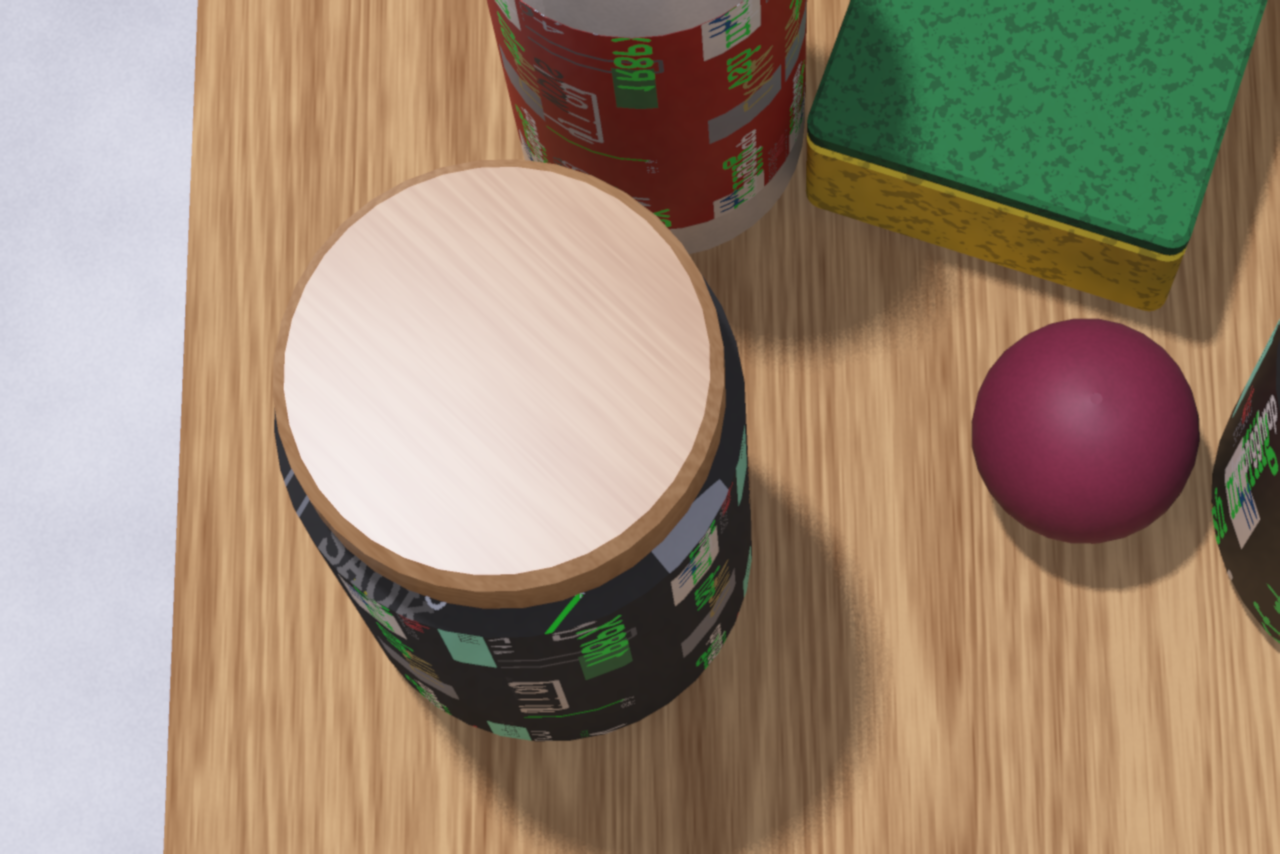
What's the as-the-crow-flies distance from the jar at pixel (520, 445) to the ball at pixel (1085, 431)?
118 millimeters
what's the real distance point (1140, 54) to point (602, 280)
135 millimeters
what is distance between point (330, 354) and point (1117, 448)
144 millimeters
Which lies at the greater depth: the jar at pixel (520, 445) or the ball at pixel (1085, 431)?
the ball
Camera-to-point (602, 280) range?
427 millimeters
